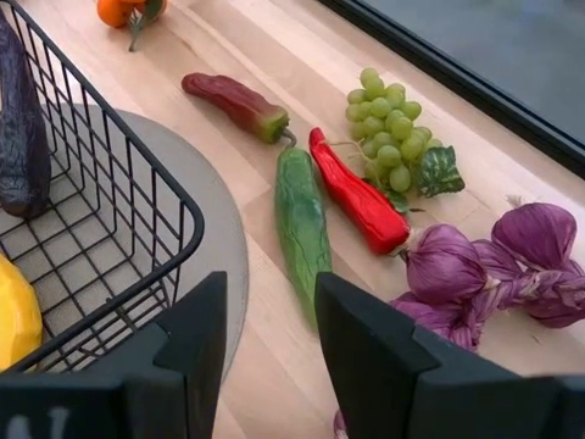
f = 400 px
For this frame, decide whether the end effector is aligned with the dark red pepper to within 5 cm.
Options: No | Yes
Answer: Yes
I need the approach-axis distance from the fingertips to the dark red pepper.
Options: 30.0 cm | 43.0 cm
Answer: 30.0 cm
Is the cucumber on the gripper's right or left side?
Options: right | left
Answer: right
